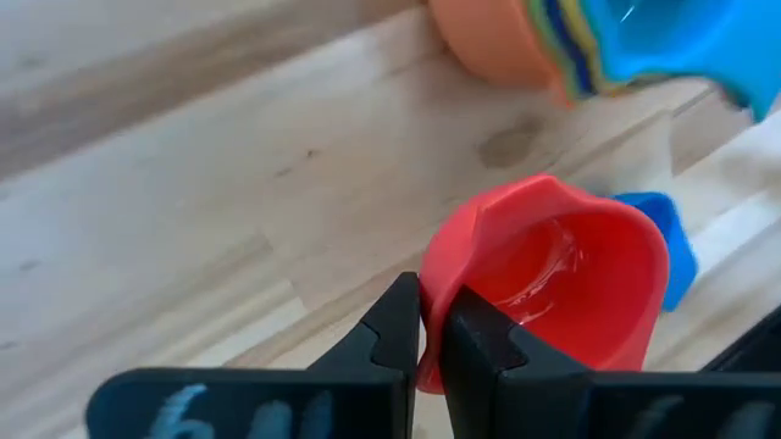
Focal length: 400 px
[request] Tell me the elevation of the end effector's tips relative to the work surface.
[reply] 5.6 centimeters.
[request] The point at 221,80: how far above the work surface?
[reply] 0.0 centimeters.
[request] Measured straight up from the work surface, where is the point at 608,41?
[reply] 6.6 centimeters.
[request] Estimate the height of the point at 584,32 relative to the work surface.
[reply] 6.4 centimeters.
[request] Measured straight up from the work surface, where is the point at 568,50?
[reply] 6.0 centimeters.
